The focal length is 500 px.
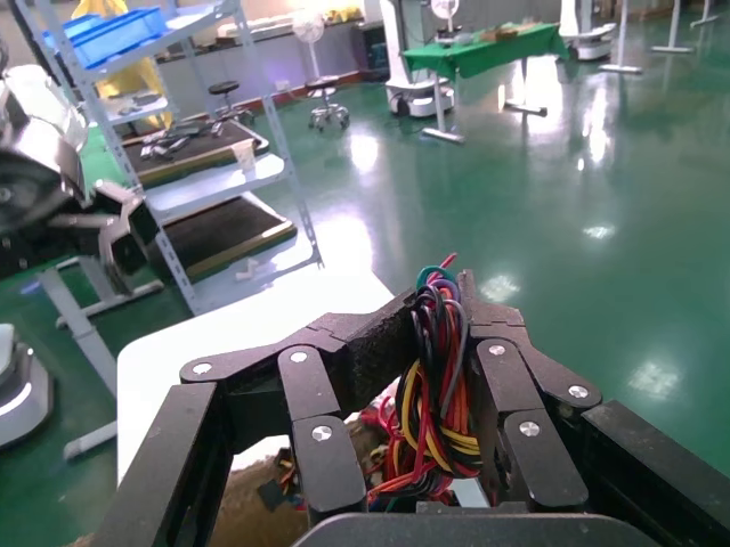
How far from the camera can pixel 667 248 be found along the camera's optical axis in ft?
6.806

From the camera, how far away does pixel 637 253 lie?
2100 millimetres

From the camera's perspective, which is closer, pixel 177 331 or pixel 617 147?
pixel 177 331

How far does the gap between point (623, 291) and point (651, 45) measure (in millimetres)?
4060

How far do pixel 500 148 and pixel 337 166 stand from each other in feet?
3.997

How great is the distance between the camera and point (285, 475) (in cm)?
42.8

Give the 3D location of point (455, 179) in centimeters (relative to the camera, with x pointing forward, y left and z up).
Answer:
(314.5, -58.2, 60.1)

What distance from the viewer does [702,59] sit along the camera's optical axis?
4.075 meters

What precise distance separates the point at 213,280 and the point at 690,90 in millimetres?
3722

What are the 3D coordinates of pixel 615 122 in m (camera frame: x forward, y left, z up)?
(3.323, -1.745, 1.057)

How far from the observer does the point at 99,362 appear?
1.641m

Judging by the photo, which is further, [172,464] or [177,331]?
[177,331]

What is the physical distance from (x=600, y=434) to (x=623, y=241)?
2410 millimetres

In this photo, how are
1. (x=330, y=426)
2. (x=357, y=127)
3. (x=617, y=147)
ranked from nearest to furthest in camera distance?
(x=330, y=426) → (x=617, y=147) → (x=357, y=127)

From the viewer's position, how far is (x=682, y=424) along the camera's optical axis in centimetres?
140.0

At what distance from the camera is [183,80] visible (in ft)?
14.970

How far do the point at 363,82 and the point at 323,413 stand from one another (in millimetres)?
5997

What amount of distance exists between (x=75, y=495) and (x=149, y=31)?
1.509m

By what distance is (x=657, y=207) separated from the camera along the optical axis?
2.348 meters

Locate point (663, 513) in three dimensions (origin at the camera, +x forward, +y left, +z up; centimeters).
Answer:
(7.6, -4.9, -3.9)

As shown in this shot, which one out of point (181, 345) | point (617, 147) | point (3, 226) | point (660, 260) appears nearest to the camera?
point (3, 226)

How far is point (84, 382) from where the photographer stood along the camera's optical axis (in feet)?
6.873

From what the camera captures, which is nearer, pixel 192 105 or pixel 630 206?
pixel 630 206
